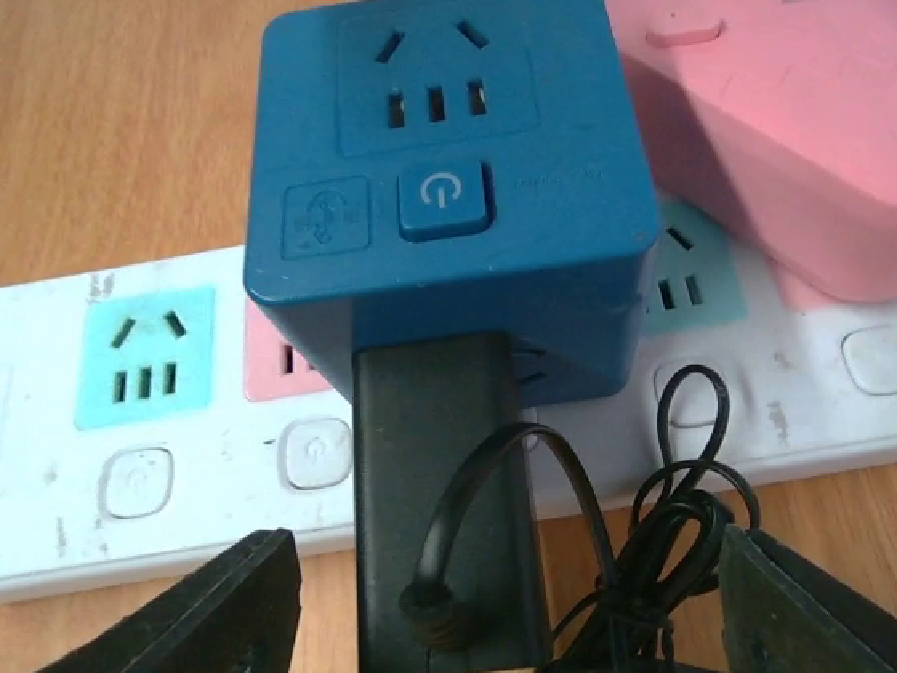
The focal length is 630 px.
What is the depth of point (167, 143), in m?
0.22
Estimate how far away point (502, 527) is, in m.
0.09
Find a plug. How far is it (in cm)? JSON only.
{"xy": [455, 225], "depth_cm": 8.6}
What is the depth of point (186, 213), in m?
0.21
